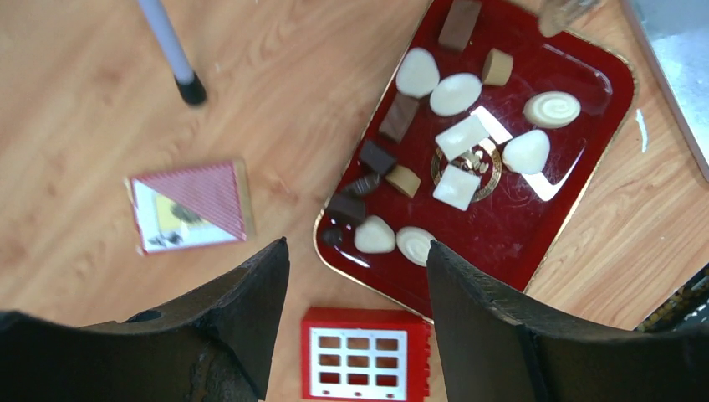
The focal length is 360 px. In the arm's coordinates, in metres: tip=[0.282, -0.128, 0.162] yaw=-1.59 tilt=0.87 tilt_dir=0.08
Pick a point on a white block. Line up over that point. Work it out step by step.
White block: pixel (459, 183)
Going straight down, the gripper lands at: (377, 222)
Gap right in the picture ≈ 0.061 m
Gap up in the picture ≈ 0.031 m
Picture right, in the arm's axes = (cos(yaw), sin(yaw)) = (cos(-1.59), sin(-1.59)) = (-0.019, -1.000)
Picture up, in the arm's axes = (-sin(yaw), cos(yaw)) = (1.000, -0.019)
Move = gap right × picture right + gap up × picture up = 0.061 × (-0.019, -1.000) + 0.031 × (1.000, -0.019) = (0.030, -0.062) m
Goal = tip + move = (0.282, -0.128) + (0.030, -0.062) = (0.312, -0.190) m
Length of the move = √(0.030² + (-0.062)²) = 0.069 m
Already lined up (within 0.02 m)? 0.069 ≥ 0.02, so no
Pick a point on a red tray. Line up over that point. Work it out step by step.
Red tray: pixel (503, 234)
Going straight down, the gripper lands at: (377, 222)
Gap right in the picture ≈ 0.100 m
Gap up in the picture ≈ -0.008 m
Picture right, in the arm's axes = (cos(yaw), sin(yaw)) = (cos(-1.59), sin(-1.59)) = (-0.019, -1.000)
Picture up, in the arm's axes = (-sin(yaw), cos(yaw)) = (1.000, -0.019)
Move = gap right × picture right + gap up × picture up = 0.100 × (-0.019, -1.000) + (-0.008) × (1.000, -0.019) = (-0.010, -0.100) m
Goal = tip + move = (0.282, -0.128) + (-0.010, -0.100) = (0.272, -0.228) m
Length of the move = √((-0.010)² + (-0.100)²) = 0.100 m
Already lined up (within 0.02 m)? 0.100 ≥ 0.02, so no
